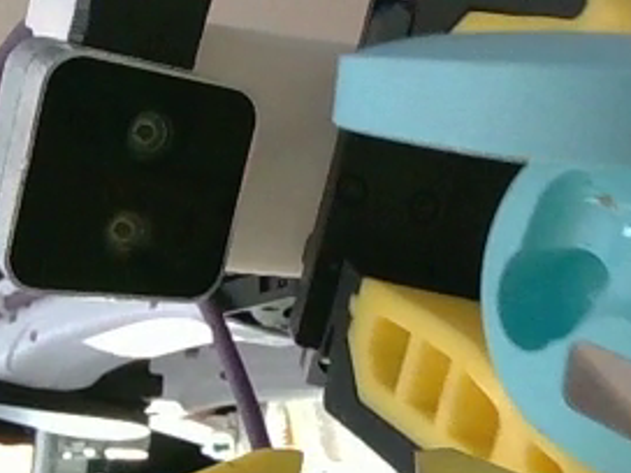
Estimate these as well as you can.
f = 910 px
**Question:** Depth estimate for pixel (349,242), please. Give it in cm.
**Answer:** 17.7 cm

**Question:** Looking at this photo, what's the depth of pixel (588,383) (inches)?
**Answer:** 4.2 in

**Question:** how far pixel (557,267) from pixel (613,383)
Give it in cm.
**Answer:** 1.8 cm

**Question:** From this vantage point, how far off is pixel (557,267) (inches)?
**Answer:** 4.5 in

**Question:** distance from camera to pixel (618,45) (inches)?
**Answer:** 3.3 in

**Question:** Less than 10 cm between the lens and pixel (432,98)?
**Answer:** yes

